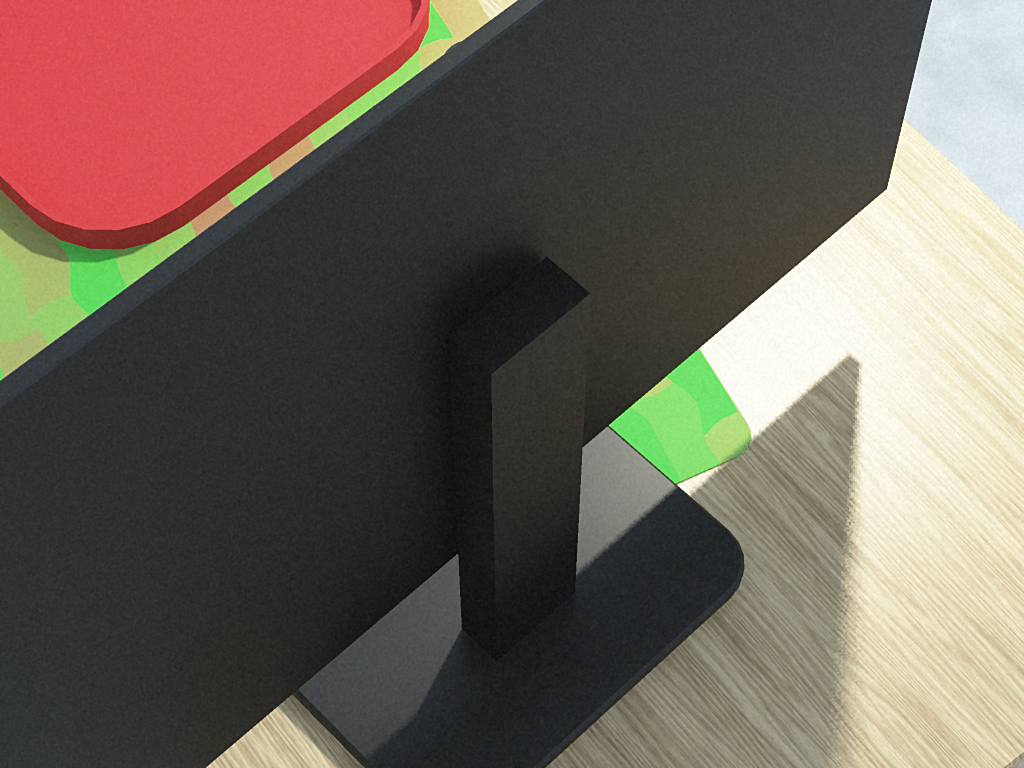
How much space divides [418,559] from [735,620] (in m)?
0.195

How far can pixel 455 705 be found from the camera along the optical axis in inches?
42.82

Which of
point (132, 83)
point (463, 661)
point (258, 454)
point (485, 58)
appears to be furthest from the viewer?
point (132, 83)

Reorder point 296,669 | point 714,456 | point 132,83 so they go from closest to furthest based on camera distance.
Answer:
point 296,669
point 714,456
point 132,83

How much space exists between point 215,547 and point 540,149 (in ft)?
0.645

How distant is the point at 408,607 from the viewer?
43.92 inches

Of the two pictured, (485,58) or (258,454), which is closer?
(485,58)

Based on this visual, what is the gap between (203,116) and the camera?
1288mm

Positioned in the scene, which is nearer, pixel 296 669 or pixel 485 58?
pixel 485 58

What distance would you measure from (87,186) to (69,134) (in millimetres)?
40

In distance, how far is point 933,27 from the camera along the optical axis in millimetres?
2324

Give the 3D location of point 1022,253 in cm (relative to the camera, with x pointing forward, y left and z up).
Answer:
(124.2, -28.5, 7.3)

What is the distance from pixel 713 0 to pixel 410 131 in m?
0.167

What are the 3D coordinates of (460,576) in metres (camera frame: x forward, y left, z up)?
(1.058, 0.025, -0.092)

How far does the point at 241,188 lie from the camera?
1.265m

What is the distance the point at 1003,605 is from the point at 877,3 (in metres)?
0.328

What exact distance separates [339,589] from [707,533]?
244mm

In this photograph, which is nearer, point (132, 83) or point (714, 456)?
point (714, 456)

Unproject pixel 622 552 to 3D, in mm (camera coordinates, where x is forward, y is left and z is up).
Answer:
(1132, -56, -86)

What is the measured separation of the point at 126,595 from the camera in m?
0.825

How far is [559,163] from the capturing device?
33.72 inches

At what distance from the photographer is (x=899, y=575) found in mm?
1137

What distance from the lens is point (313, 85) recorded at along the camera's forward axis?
1.300 metres
